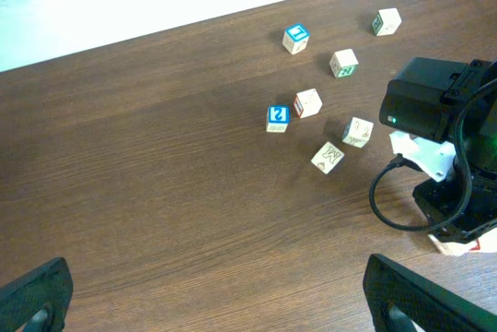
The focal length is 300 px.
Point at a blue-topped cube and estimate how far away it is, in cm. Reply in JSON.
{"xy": [277, 116], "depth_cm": 44.7}
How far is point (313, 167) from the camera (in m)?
0.45
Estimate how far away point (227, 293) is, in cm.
39.7
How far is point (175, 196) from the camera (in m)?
0.44
